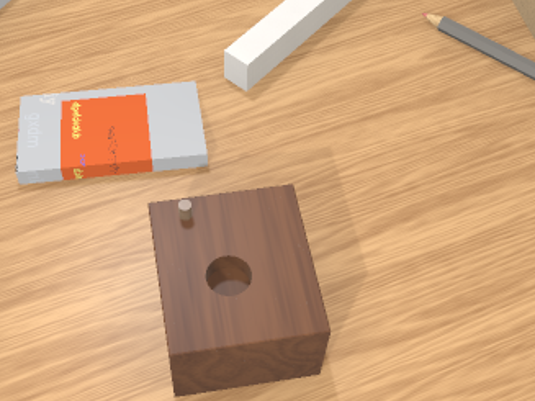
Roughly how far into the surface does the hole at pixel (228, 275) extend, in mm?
10
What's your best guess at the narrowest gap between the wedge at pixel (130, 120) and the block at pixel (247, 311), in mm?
47
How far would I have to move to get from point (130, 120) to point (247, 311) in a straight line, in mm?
146
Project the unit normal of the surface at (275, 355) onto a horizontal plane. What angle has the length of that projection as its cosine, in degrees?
0
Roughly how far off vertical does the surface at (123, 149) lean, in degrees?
81
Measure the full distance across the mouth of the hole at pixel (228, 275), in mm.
19
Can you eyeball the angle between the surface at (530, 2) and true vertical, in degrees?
0
